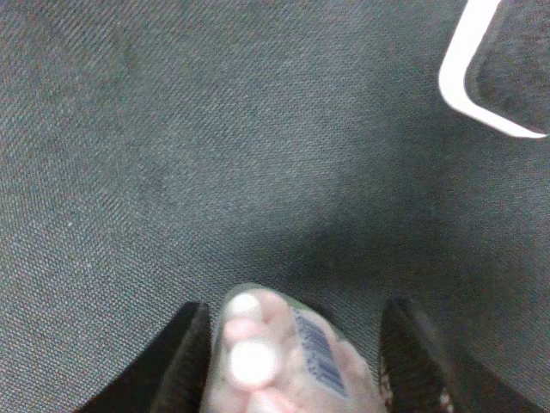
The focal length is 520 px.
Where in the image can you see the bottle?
(284,353)

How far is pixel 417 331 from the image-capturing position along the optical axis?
0.10 m

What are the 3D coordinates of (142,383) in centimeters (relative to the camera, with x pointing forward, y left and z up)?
(8.6, 2.3, -2.9)

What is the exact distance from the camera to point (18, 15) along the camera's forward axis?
0.647ft

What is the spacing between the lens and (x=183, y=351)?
9.7 centimetres

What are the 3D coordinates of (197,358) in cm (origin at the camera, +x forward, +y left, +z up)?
(10.5, 1.7, -3.0)

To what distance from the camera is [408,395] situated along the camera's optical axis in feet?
0.33

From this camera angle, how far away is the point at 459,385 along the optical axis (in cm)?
8.5

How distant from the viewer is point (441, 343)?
0.10 metres

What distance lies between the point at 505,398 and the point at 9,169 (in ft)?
0.62

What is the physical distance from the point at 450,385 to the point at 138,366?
0.05m

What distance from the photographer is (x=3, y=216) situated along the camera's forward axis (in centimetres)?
20.6

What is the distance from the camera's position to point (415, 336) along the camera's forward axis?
0.327ft
